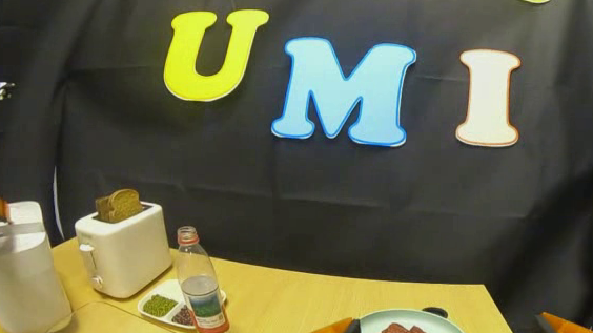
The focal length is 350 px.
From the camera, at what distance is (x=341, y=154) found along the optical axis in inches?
32.56

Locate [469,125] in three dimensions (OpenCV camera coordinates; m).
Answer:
(0.413, -0.119, 0.735)

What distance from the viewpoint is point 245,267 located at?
80.6 centimetres

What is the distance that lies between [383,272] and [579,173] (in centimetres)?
59.6

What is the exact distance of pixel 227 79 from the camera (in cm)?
91.3

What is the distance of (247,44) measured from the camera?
89.9cm

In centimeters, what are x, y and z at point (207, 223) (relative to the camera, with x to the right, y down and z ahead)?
(-26.9, 17.3, 94.3)

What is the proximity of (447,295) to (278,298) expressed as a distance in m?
0.355

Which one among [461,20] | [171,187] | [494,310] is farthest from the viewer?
[171,187]

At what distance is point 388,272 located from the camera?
788 mm

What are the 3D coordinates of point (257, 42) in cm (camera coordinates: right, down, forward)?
(-14.1, -38.3, 89.5)

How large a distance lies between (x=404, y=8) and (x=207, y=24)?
58.1 centimetres

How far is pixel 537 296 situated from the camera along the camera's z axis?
0.630 m

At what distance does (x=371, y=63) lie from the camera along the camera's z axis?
811 millimetres

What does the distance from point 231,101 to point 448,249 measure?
72.3 centimetres

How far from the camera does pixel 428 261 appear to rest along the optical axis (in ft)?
2.482

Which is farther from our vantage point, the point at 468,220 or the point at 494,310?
the point at 468,220

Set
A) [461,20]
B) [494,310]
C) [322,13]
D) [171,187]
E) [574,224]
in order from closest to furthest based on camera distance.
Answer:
1. [494,310]
2. [574,224]
3. [461,20]
4. [322,13]
5. [171,187]

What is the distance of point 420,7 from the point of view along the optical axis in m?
0.782

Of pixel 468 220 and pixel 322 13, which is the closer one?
pixel 468 220

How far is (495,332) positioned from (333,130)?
0.626 m

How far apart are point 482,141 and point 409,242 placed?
13.34 inches

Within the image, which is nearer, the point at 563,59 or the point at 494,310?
the point at 494,310
